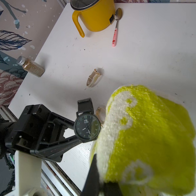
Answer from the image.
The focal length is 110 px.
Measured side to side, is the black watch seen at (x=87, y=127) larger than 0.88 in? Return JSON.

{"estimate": true}

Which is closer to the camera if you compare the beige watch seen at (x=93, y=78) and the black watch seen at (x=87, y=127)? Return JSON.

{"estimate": "black watch"}

